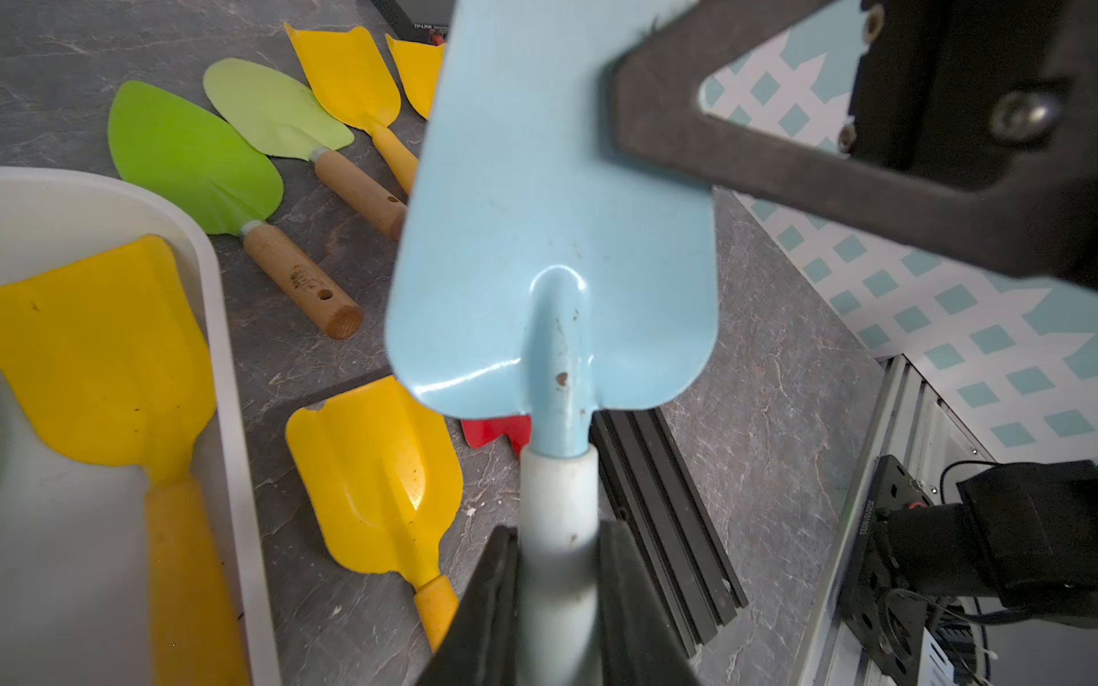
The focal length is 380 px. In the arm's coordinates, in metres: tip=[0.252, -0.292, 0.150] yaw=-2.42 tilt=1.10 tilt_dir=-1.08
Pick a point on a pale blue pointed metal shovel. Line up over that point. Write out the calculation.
Pale blue pointed metal shovel: pixel (555, 294)
Where the gripper would land: (554, 548)
Error right in the image: about -0.017 m
Error up in the image: about 0.041 m
Image right, in the arm's axes = (cos(yaw), sin(yaw)) = (cos(-2.42), sin(-2.42)) = (-0.751, -0.661)
Image up, in the arm's axes = (-sin(yaw), cos(yaw)) = (0.661, -0.751)
Move = error right * image right + error up * image up = -0.017 * (-0.751, -0.661) + 0.041 * (0.661, -0.751) = (0.040, -0.020) m
New position = tip + move = (0.252, -0.292) + (0.040, -0.020) = (0.292, -0.312) m
Distance to move = sqrt(0.040^2 + (-0.020)^2) = 0.045 m
Lined up already (within 0.02 m)? 0.045 >= 0.02, so no
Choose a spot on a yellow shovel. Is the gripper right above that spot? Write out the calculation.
Yellow shovel: pixel (372, 449)
Where the gripper would land: (554, 548)
Error right in the image: about -0.050 m
Error up in the image: about 0.052 m
Image right, in the arm's axes = (cos(yaw), sin(yaw)) = (cos(-2.42), sin(-2.42)) = (-0.751, -0.661)
Image up, in the arm's axes = (-sin(yaw), cos(yaw)) = (0.661, -0.751)
Move = error right * image right + error up * image up = -0.050 * (-0.751, -0.661) + 0.052 * (0.661, -0.751) = (0.072, -0.006) m
New position = tip + move = (0.252, -0.292) + (0.072, -0.006) = (0.324, -0.298) m
Distance to move = sqrt(0.072^2 + (-0.006)^2) = 0.072 m
Lined up (within 0.02 m)? 0.072 >= 0.02, so no
